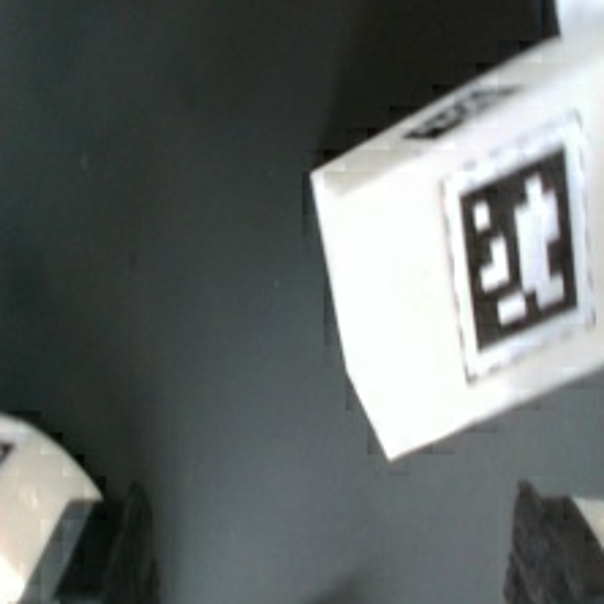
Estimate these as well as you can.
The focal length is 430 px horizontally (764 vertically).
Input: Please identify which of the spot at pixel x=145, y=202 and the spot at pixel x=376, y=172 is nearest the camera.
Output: the spot at pixel x=376, y=172
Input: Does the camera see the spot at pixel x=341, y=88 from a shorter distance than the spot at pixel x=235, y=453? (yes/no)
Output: yes
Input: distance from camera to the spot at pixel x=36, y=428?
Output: around 5.6 inches
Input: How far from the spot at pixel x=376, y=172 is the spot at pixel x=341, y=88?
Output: around 1.3 inches
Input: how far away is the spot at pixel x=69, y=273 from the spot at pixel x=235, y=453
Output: around 2.3 inches
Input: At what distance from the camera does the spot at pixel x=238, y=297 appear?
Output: around 5.1 inches
